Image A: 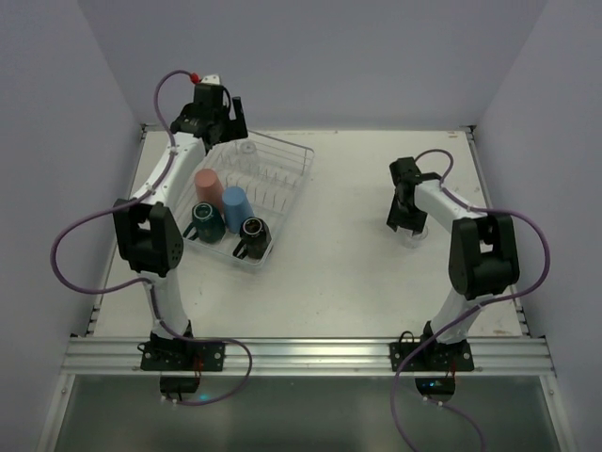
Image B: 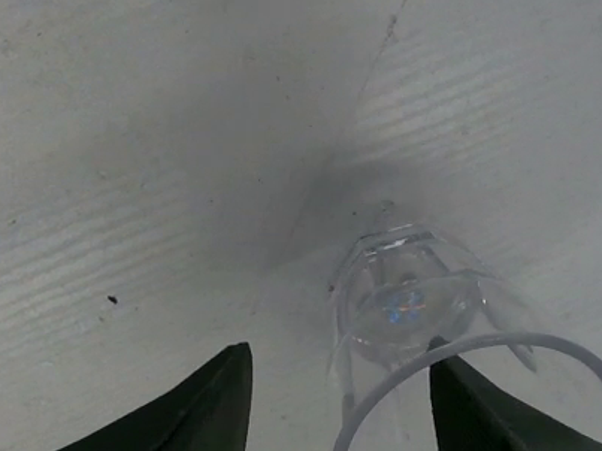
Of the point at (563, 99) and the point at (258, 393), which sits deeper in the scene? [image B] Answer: The point at (258, 393).
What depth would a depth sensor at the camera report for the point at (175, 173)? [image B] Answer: 159 mm.
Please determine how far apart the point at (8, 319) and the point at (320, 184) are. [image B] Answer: 97 mm.
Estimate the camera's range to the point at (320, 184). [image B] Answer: 163 mm.
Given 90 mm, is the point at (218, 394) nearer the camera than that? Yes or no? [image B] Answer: No.
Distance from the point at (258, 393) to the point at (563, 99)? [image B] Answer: 128 mm.
